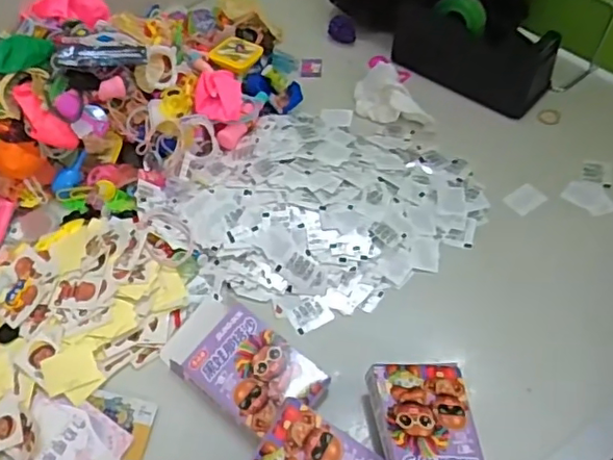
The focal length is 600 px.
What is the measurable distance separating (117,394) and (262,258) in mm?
159

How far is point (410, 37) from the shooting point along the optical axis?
0.620 m

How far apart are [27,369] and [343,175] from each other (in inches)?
11.99

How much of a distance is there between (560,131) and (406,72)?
0.160 metres

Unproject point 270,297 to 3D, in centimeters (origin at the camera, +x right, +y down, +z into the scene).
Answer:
(-3.0, 5.5, 48.9)

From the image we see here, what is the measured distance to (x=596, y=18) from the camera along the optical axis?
59.4 centimetres

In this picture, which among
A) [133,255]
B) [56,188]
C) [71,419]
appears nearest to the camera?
[71,419]

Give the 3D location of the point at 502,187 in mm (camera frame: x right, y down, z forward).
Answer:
(171, -37, 554)

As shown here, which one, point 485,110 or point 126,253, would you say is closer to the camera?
point 126,253

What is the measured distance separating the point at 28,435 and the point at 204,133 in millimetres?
301

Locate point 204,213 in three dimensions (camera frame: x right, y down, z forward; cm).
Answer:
(-9.0, -1.4, 51.7)

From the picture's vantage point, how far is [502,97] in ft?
1.951

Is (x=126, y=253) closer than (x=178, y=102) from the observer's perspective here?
Yes

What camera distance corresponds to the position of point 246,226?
504 mm

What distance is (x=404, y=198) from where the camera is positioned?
54.3cm

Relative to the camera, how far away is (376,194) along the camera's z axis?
0.524 metres

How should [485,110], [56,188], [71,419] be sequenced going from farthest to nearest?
1. [485,110]
2. [56,188]
3. [71,419]

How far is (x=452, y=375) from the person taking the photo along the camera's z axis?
0.429m

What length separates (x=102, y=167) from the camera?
55.7 cm

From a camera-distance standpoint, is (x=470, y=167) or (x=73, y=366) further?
(x=470, y=167)

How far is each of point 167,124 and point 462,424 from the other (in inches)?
14.07

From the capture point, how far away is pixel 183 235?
1.664 feet

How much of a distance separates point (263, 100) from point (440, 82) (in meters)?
0.181
